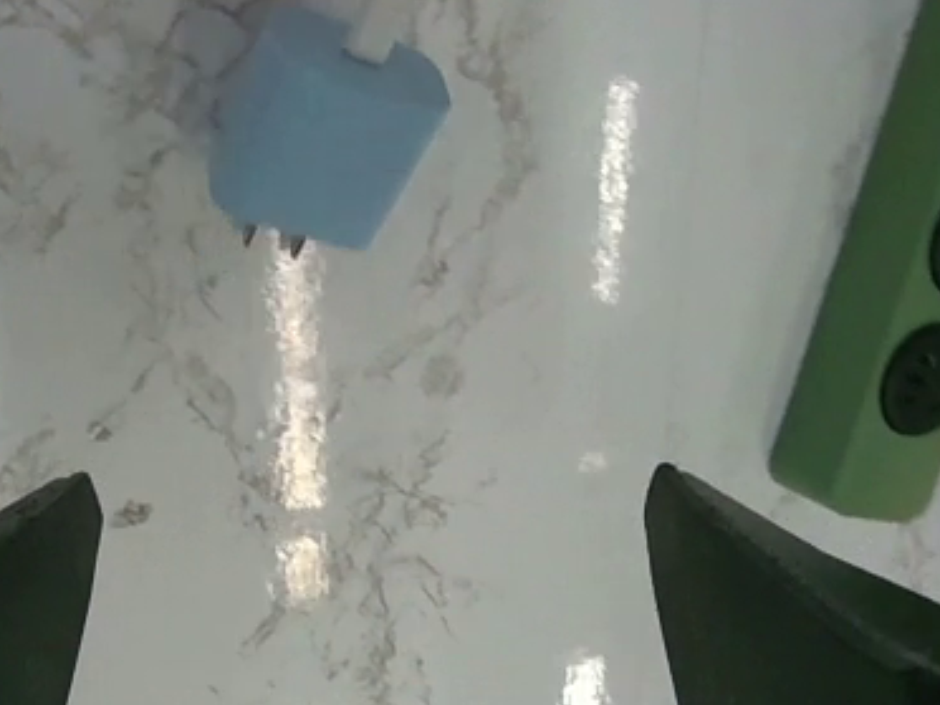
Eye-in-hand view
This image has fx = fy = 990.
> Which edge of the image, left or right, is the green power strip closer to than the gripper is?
right
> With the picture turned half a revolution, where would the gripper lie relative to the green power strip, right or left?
right
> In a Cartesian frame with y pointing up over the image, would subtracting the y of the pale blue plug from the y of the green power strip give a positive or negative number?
negative
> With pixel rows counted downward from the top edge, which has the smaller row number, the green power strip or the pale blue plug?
the pale blue plug
